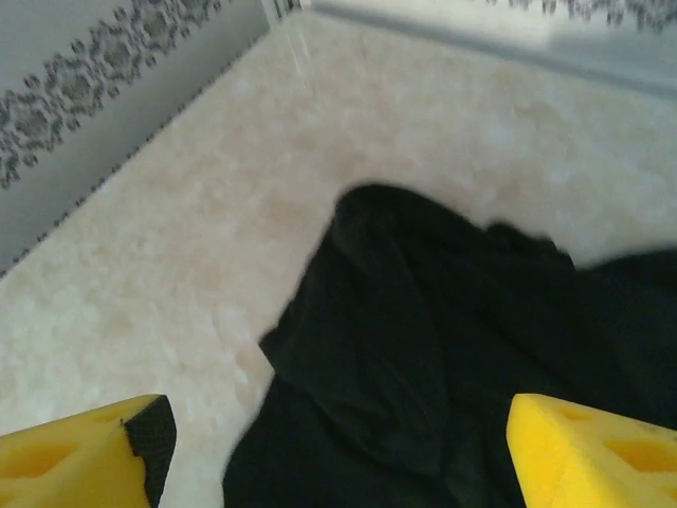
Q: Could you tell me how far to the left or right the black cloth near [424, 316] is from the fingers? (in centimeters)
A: right: 5.8 cm
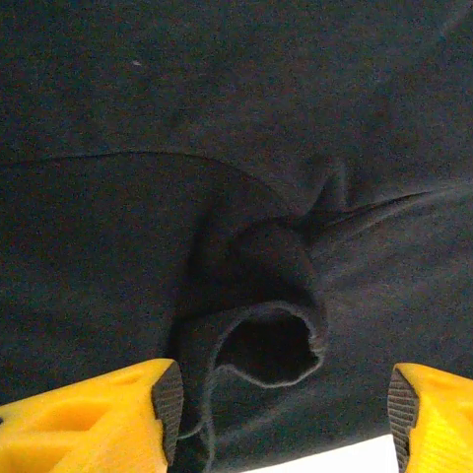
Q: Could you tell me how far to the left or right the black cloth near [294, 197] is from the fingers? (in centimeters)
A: right: 0.3 cm
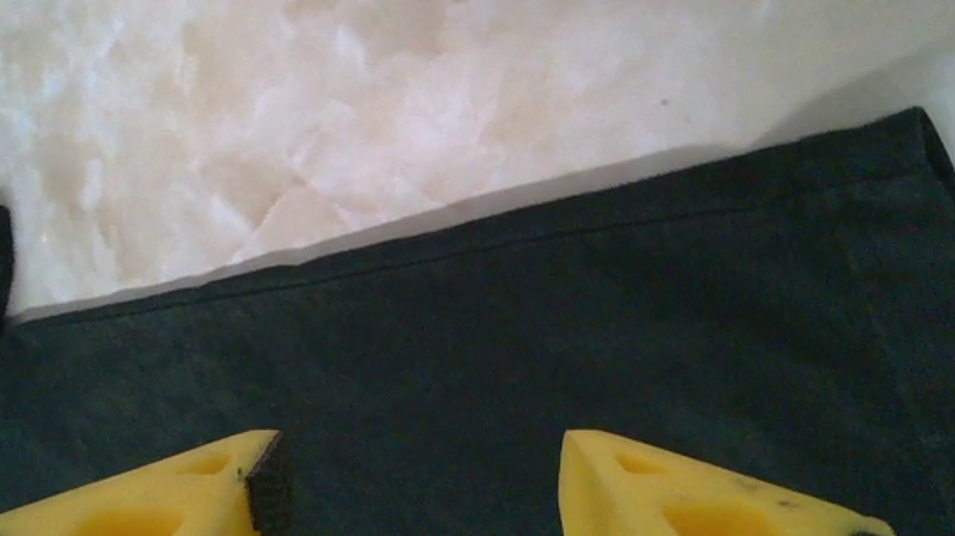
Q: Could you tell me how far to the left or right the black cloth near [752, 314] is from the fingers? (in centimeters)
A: right: 8.2 cm
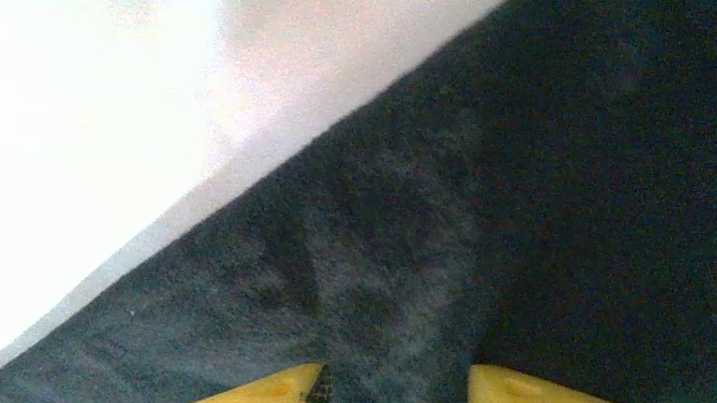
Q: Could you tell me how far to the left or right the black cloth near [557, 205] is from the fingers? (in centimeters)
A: right: 2.5 cm
